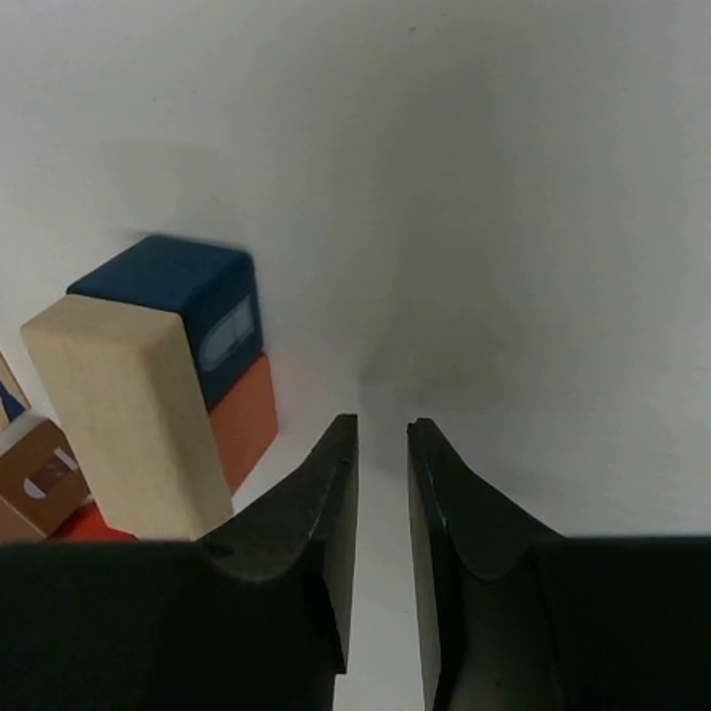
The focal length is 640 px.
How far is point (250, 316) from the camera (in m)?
0.157
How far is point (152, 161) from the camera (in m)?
0.147
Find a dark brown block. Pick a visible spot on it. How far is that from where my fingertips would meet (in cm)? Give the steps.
Where the fingertips would meet: pixel (382, 424), depth ≈ 14.9 cm
Dark brown block: pixel (31, 489), depth ≈ 21.3 cm
Forward = object depth - fingertip depth = 21.3 - 14.9 = 6.4 cm
Right of the fingertips ≈ -12.0 cm
Down from the fingertips ≈ 3.2 cm
Straight-line distance = sqrt(forward^2 + right^2 + down^2) = sqrt(6.4^2 + (-12.0)^2 + 3.2^2) = 14.0 cm
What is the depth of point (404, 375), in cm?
15.5
